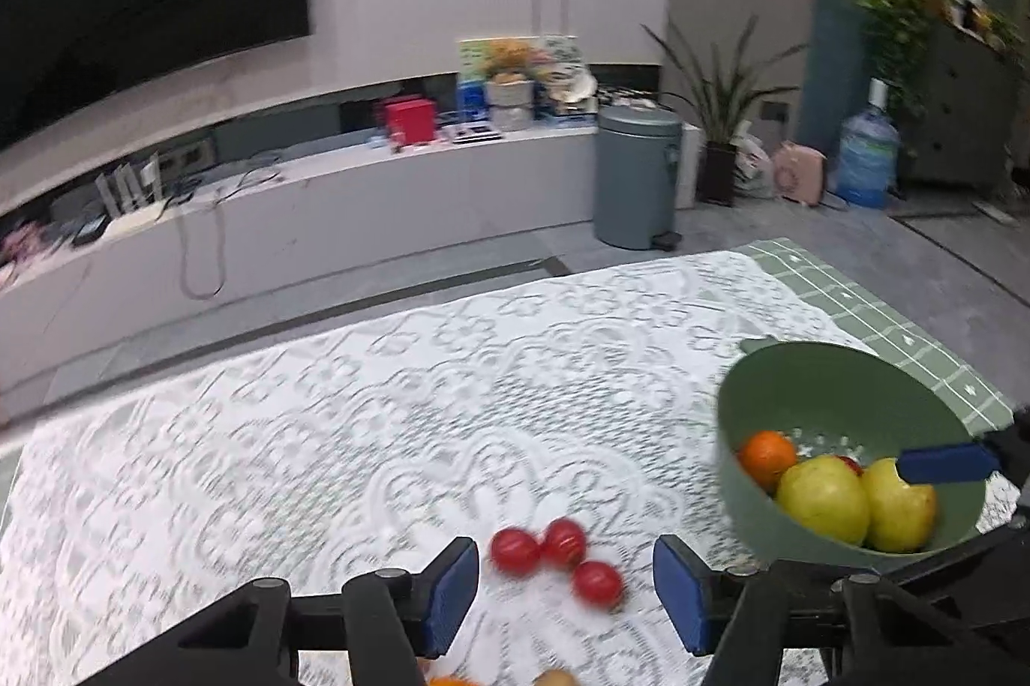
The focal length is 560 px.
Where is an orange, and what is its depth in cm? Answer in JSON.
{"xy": [768, 453], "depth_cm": 36.1}
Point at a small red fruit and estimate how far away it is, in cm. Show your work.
Location: (563, 545)
Opposite edges: (558, 566), (571, 519)
Span in pixels = √((571 - 558)² + (566 - 519)²) = 49 px
True span ≈ 3.0 cm
Depth = focal length × true span / span in pixels = 560 × 3.0 / 49 = 34.3 cm
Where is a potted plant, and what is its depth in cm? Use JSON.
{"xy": [722, 95], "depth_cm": 170.1}
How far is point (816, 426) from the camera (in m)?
0.421
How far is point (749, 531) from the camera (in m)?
0.315
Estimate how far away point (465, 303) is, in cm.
57.6
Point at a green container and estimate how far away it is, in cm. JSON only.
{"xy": [834, 399], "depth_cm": 40.6}
